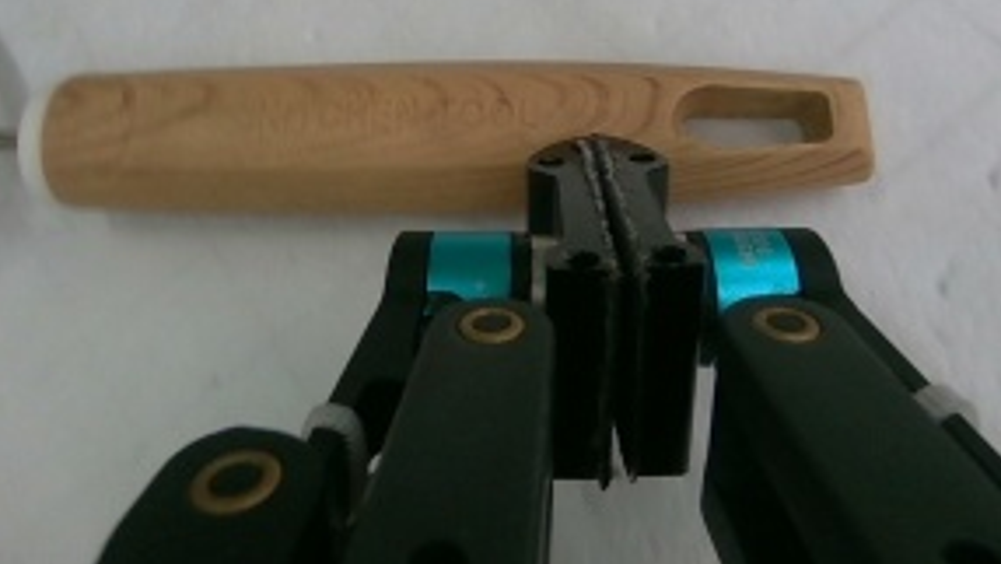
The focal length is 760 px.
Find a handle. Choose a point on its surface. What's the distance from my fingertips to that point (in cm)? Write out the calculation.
Where the fingertips would meet: pixel (570, 231), depth ≈ 11.2 cm
Handle: pixel (372, 138), depth ≈ 10.7 cm
Ahead = object depth - fingertip depth = 10.7 - 11.2 = -0.5 cm
Right of the fingertips ≈ -2.8 cm
Down from the fingertips ≈ -1.3 cm
Total distance = √(ahead² + right² + down²) = √((-0.5)² + (-2.8)² + (-1.3)²) = 3.1 cm
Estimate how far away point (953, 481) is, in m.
0.051
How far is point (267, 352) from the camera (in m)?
0.112
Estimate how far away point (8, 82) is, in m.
0.134
